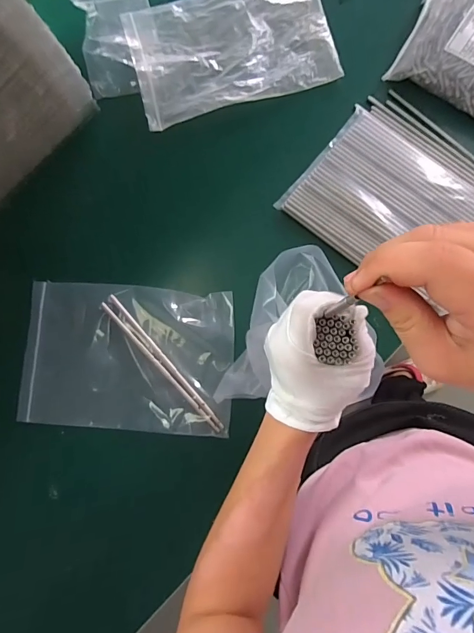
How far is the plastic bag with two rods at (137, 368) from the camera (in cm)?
56.6
